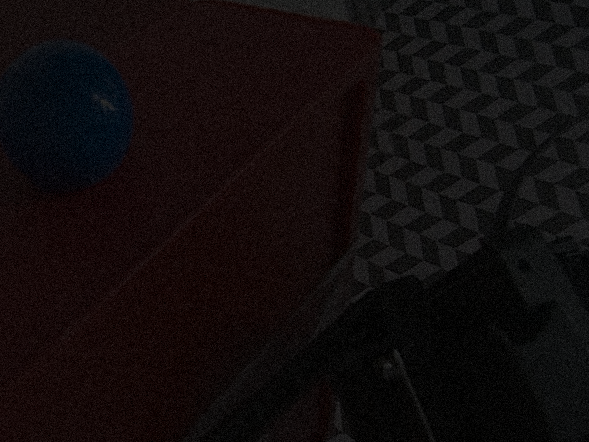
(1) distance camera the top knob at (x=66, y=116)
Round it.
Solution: 11 cm.
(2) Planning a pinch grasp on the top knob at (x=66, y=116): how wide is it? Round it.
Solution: 3 cm.
